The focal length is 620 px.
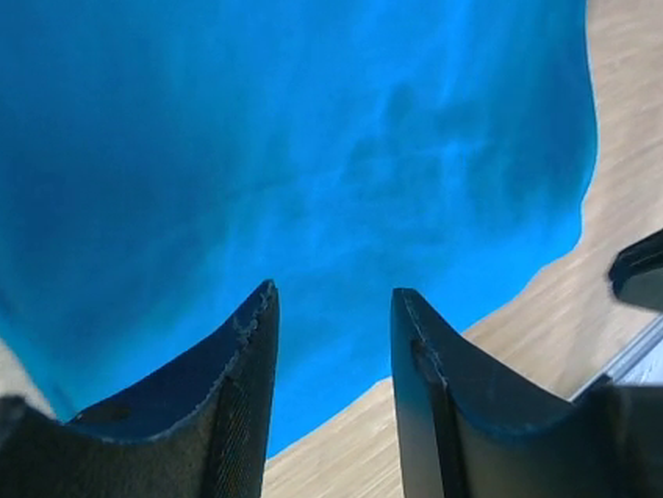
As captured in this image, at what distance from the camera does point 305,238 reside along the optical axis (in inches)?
7.93

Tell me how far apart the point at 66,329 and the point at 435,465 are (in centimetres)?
11.8

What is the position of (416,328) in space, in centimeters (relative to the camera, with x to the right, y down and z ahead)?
(1.5, 1.4, 11.0)

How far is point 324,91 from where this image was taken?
0.183 meters

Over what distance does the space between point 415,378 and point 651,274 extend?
0.120 metres

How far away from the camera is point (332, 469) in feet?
1.092

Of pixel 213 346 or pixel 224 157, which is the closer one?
pixel 213 346

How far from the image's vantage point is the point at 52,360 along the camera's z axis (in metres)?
0.165

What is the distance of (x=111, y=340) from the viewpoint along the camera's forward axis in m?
0.171

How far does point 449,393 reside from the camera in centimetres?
8.1

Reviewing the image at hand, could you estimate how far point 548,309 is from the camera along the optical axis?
0.439 meters

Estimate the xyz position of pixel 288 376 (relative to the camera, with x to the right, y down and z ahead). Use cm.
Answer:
(-1.5, 4.5, 21.9)

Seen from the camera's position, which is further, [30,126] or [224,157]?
[224,157]

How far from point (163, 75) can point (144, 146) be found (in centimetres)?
1.8

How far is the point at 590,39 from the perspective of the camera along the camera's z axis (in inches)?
11.30

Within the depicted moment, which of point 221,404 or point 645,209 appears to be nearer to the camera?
point 221,404

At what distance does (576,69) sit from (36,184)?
0.231 metres

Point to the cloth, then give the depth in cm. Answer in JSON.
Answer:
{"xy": [240, 41], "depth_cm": 15.8}
